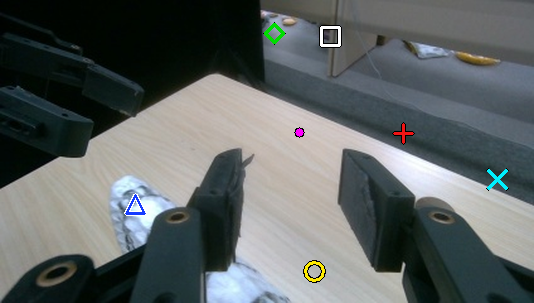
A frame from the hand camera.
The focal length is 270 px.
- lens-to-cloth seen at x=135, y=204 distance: 0.16 meters.
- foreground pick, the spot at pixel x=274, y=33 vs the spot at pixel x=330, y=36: The spot at pixel x=330, y=36.
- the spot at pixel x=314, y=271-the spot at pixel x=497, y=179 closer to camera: The spot at pixel x=314, y=271.
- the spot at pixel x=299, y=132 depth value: 0.49 meters.
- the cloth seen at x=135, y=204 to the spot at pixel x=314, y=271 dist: 0.23 meters.
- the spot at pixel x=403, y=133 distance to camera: 1.38 meters.
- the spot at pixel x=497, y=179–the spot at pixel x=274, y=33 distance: 1.93 meters.
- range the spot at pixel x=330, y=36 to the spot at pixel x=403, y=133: 0.70 meters.
